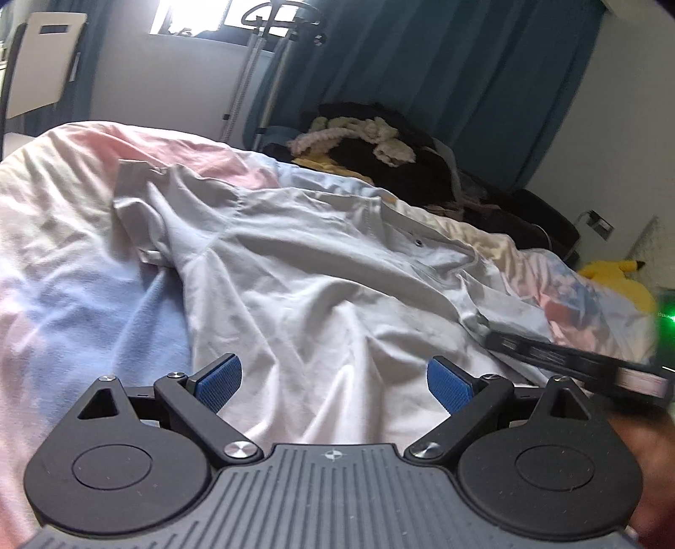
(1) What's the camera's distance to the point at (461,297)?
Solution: About 37.7 cm
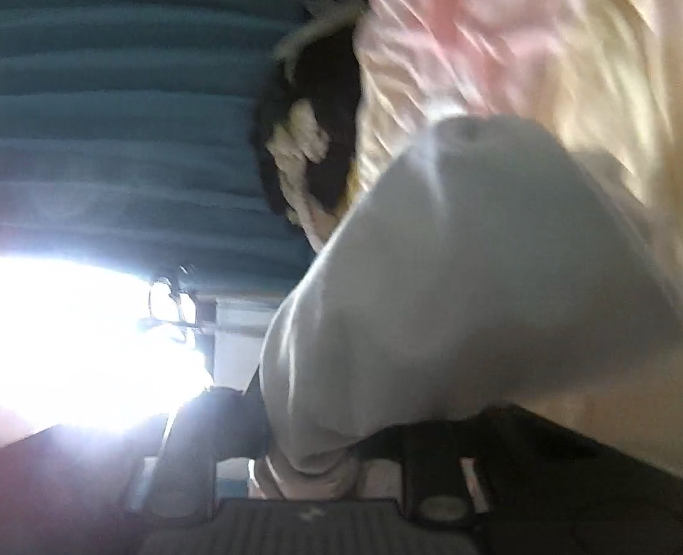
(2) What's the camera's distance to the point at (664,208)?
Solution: About 18.5 cm
